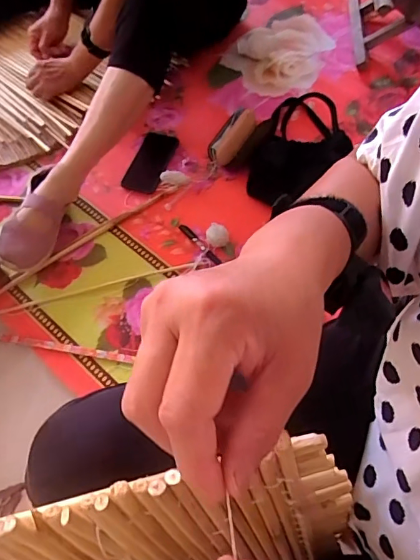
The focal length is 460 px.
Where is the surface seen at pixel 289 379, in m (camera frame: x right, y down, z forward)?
(0.034, 0.042, 0.193)

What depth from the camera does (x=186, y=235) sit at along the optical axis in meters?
0.912

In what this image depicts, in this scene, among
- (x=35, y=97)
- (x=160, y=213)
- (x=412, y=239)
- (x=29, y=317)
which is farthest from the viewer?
(x=35, y=97)

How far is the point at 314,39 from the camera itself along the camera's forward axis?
116.1cm

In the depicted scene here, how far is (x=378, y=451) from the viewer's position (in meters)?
0.371

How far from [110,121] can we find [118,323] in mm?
389

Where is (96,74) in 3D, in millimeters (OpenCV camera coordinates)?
(-263, -476, 1068)

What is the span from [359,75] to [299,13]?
0.824 feet

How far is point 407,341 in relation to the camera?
0.318 m

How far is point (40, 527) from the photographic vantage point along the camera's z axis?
0.840 feet

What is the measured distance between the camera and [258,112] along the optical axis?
1.041 metres

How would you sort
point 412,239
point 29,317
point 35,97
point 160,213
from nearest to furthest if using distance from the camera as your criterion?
point 412,239, point 29,317, point 160,213, point 35,97

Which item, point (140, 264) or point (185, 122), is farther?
point (185, 122)

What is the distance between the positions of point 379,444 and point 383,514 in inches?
2.04

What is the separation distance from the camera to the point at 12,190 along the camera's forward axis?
999 millimetres

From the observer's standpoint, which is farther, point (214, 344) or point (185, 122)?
point (185, 122)

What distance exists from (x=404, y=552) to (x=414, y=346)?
0.160 metres

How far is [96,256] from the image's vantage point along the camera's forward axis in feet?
2.971

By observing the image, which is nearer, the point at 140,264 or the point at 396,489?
the point at 396,489

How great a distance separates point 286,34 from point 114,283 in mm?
780

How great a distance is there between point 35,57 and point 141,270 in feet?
1.998

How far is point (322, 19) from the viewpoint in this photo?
3.975 ft

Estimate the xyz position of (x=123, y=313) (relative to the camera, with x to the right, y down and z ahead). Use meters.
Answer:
(-0.160, 0.061, 0.845)
